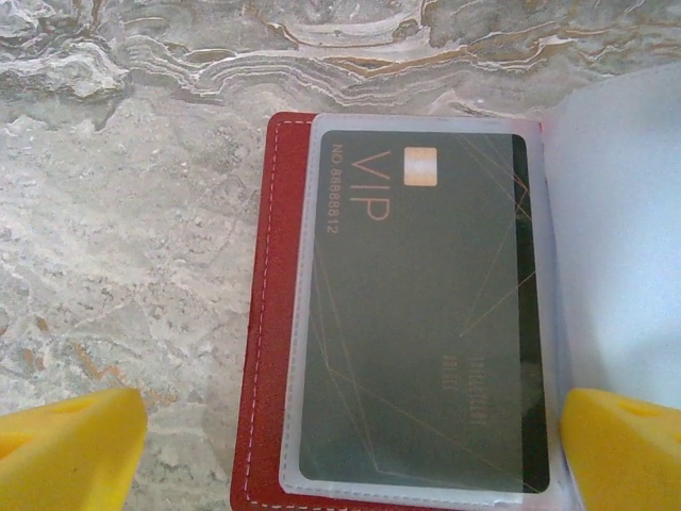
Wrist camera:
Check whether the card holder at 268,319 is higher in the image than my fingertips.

Yes.

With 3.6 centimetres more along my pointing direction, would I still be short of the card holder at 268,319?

No.

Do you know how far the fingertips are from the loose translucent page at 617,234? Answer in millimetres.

Looks like 77 millimetres.

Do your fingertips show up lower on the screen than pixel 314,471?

No.

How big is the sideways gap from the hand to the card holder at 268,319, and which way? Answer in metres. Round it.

From here, 0.02 metres left.

